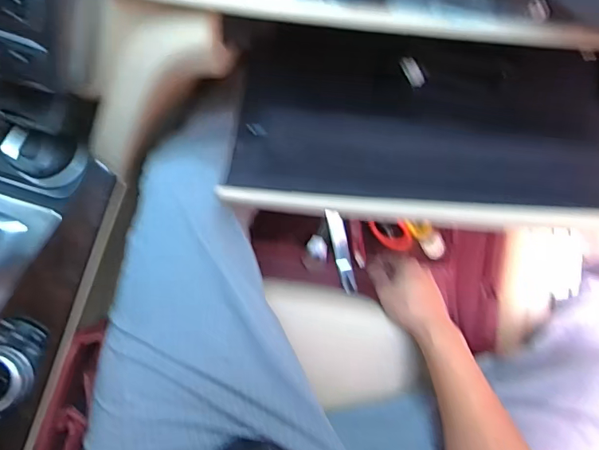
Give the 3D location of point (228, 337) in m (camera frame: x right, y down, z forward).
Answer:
(-0.074, 0.114, 0.475)

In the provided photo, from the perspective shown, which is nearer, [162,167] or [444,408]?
[162,167]

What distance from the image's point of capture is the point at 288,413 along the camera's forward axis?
1.612ft

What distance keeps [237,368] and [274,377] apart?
0.042 metres

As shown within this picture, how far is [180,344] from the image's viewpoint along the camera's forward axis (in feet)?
1.518

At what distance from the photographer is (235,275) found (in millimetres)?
476

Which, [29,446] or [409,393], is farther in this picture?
[409,393]

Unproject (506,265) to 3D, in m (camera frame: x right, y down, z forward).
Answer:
(0.338, 0.065, 0.786)

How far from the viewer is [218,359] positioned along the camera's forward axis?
1.539ft

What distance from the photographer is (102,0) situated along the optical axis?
27.7 cm

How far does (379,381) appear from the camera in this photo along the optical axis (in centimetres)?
62.4

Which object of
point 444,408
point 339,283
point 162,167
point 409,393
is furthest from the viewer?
point 339,283

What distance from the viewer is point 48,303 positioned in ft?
1.564

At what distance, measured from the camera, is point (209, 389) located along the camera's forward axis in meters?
0.468

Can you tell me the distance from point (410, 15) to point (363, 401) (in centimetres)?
49.4

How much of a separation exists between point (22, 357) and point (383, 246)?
0.574m

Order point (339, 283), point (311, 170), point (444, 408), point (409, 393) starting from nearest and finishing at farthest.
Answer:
1. point (311, 170)
2. point (444, 408)
3. point (409, 393)
4. point (339, 283)

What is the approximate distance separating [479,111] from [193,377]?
413 millimetres

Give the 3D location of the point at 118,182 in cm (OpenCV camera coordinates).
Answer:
(-19.7, -4.6, 48.2)

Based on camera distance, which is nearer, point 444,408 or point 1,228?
point 1,228

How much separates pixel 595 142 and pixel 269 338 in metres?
0.412

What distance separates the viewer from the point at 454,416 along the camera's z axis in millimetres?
521

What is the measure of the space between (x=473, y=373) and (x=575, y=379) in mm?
120
